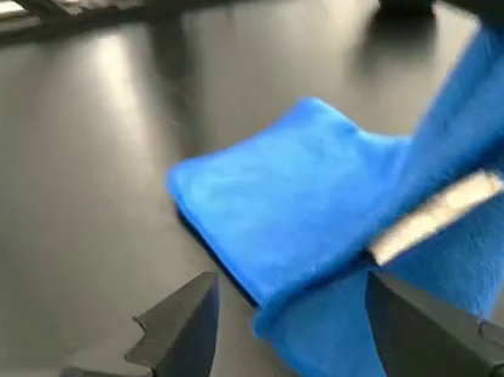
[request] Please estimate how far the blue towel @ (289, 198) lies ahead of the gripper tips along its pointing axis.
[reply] Roughly 13.7 cm.
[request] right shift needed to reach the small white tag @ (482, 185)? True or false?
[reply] True.
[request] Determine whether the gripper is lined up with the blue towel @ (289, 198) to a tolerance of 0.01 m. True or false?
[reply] False.
